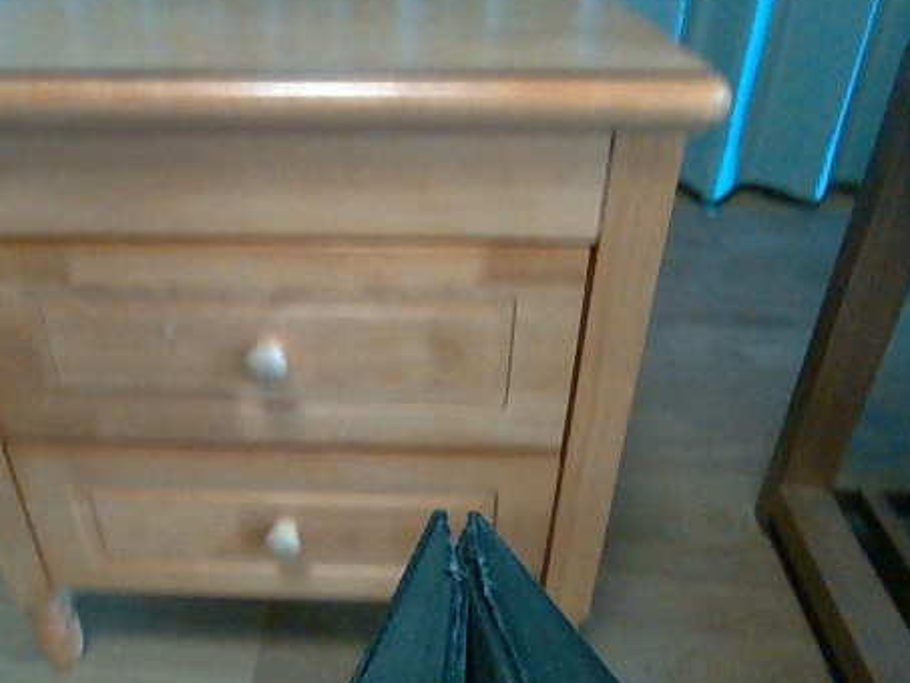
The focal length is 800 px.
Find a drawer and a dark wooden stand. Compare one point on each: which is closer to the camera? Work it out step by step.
Drawer: pixel (175, 521), depth ≈ 57.0 cm
Dark wooden stand: pixel (902, 575), depth ≈ 71.5 cm
Depths: 57.0 < 71.5
Closer: drawer
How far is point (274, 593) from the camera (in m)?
0.61
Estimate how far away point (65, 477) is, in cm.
54.9
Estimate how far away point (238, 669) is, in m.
0.69
